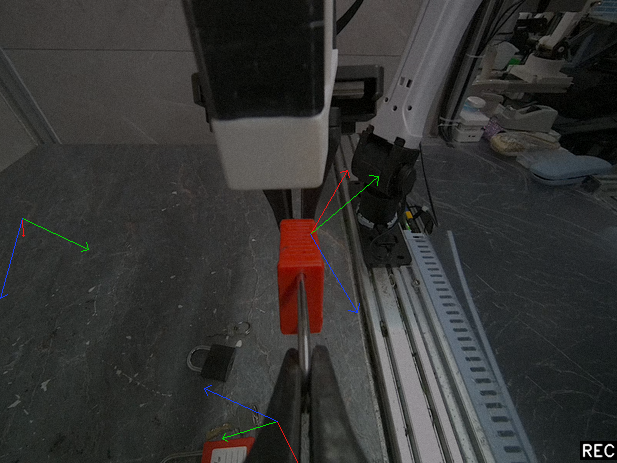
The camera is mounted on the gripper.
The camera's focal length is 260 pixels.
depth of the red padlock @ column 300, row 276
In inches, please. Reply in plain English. Around 4 in.
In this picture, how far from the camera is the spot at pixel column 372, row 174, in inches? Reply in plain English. Approximately 14 in.
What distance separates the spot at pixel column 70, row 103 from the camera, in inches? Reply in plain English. Looks like 24 in.
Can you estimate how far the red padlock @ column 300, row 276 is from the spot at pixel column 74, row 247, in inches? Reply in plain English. Around 19 in, point to point.
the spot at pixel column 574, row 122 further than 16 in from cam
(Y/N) Y
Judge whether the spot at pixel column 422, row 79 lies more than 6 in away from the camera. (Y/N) Y
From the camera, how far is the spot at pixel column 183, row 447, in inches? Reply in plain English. Its depth is about 10 in.
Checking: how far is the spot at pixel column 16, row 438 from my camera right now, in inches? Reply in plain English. It's roughly 10 in from the lens.
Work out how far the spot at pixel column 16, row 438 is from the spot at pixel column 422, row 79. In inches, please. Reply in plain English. 21 in or so.
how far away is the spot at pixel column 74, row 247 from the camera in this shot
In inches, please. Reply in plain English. The camera is 16 in from the spot at pixel column 74, row 247.
